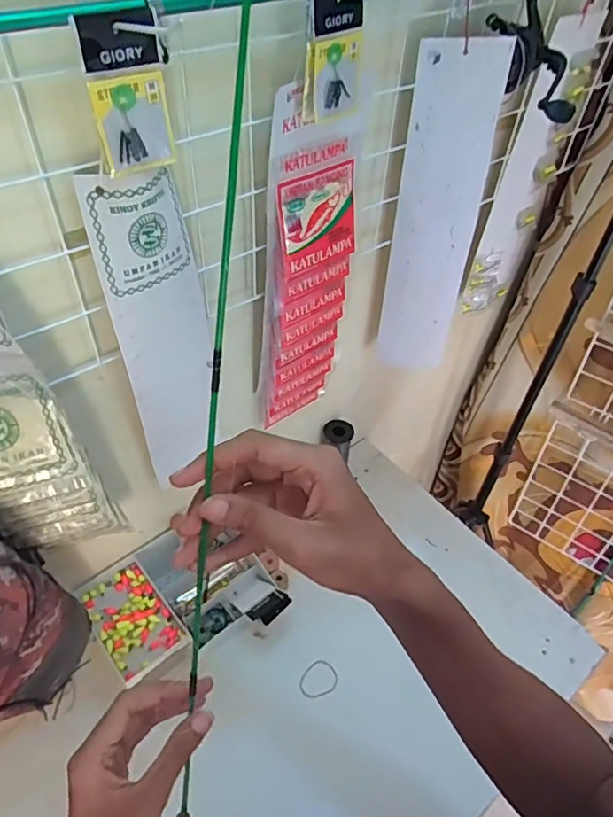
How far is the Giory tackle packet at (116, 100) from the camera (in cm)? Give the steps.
Endpoints: (112, 10), (150, 168)
Actual size ≈ 10.8 cm
Size in the image = √((150 - 112)² + (168 - 10)²) = 163 px
Focal length ≈ 550 px
Distance from the camera = focal length × actual size / size in the image = 550 × 10.8 / 163 = 36.4 cm
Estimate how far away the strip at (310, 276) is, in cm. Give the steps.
Endpoints: (297, 83), (280, 422)
Actual size ≈ 38.3 cm
Size in the image = √((297 - 280)² + (422 - 83)²) = 339 px
Distance from the camera = focal length × actual size / size in the image = 550 × 38.3 / 339 = 62.1 cm
